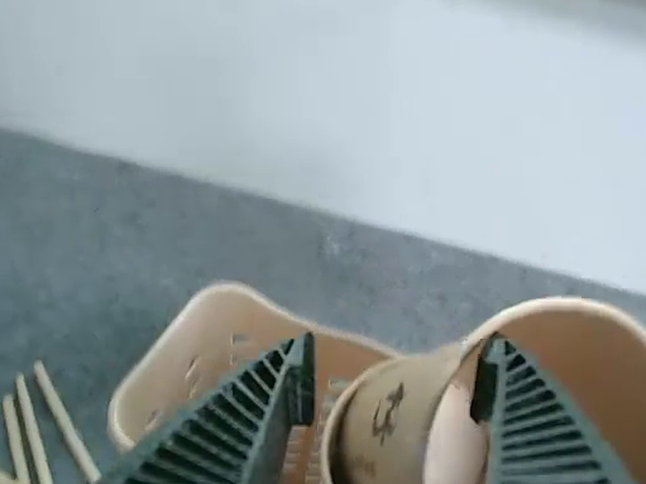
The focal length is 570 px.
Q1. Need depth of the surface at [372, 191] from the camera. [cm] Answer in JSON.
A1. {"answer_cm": 48.7}

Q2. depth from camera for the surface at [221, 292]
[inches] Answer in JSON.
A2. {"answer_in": 9.0}

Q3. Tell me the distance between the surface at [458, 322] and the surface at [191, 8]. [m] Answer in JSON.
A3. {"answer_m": 0.307}

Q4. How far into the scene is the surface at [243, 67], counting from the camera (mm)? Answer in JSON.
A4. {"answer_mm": 441}

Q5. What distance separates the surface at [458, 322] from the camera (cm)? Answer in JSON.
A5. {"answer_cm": 43.9}

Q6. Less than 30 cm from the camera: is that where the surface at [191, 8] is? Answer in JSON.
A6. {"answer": false}

